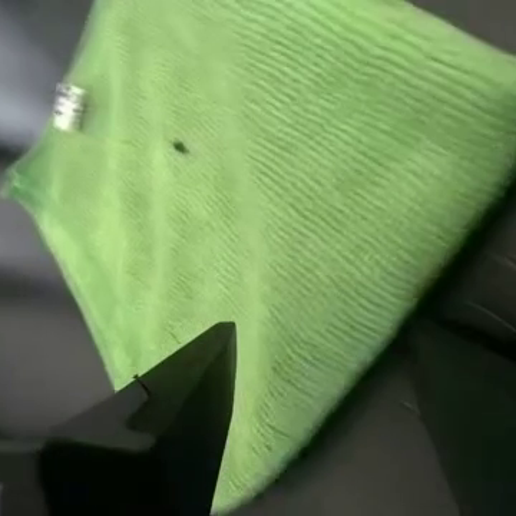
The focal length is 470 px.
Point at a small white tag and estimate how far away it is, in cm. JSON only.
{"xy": [69, 93], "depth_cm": 24.0}
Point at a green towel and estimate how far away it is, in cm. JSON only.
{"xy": [277, 177], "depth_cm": 13.7}
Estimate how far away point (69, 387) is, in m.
0.251
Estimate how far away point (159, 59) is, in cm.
18.5
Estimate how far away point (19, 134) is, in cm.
33.0
